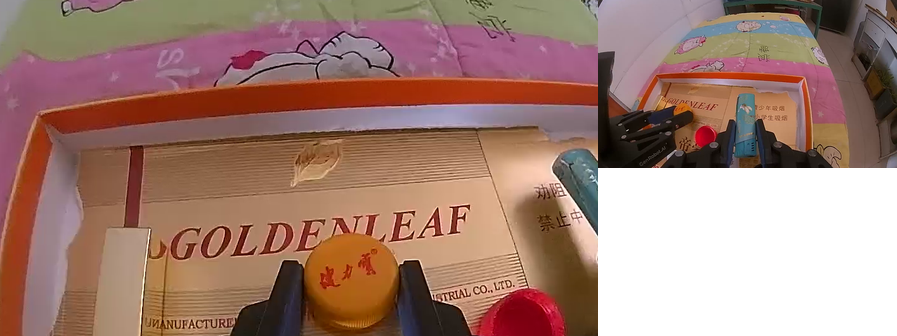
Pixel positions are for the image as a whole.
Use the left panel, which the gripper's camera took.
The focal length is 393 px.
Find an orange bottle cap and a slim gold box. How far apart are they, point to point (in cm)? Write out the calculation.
Orange bottle cap: at (352, 287), depth ≈ 11.4 cm
Slim gold box: at (123, 294), depth ≈ 10.2 cm
Offset in the image plane ≈ 7.1 cm
Depth offset = 11.4 - 10.2 = 1.2 cm
Straight-line distance = sqrt(offset in the image plane^2 + depth offset^2) = sqrt(7.1^2 + 1.2^2) = 7.2 cm
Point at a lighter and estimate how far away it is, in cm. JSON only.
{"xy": [596, 191], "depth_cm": 13.2}
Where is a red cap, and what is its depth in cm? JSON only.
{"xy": [524, 326], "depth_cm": 11.8}
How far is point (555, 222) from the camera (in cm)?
15.2
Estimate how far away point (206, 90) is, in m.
0.130
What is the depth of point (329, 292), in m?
0.113
